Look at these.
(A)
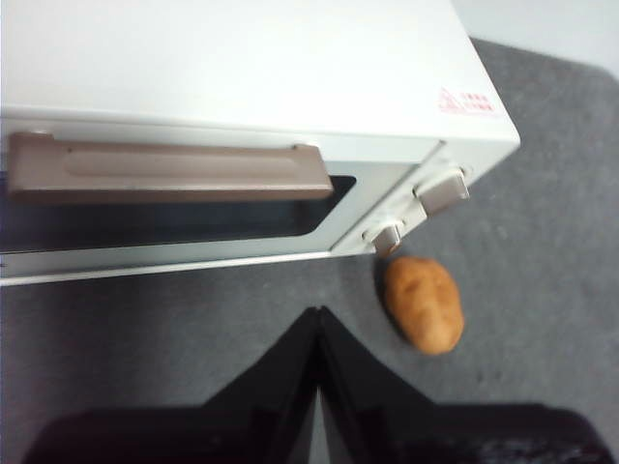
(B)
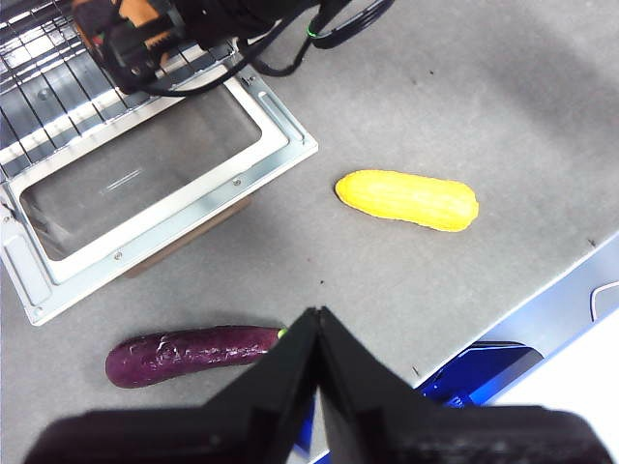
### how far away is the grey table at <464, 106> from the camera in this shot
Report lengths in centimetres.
49.3 cm.

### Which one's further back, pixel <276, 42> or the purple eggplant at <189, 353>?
Pixel <276, 42>.

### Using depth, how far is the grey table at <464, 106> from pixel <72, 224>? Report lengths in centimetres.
43.8 cm.

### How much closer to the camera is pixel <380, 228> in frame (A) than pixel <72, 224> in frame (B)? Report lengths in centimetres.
8.3 cm.

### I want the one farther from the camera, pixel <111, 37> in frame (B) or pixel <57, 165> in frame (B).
Pixel <57, 165> in frame (B).

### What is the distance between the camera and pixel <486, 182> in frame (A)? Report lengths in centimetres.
60.1 cm.

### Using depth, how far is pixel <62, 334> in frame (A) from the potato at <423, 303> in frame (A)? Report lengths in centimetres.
29.1 cm.

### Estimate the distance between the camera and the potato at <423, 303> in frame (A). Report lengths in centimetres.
39.7 cm.

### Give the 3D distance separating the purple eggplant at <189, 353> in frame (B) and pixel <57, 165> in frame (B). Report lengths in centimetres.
23.5 cm.

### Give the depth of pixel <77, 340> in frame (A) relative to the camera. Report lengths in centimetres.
32.4 cm.

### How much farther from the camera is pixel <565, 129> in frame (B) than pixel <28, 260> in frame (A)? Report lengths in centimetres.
20.2 cm.

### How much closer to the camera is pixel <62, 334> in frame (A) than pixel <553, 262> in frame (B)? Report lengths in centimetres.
10.8 cm.

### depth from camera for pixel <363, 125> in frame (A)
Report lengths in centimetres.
23.7 cm.

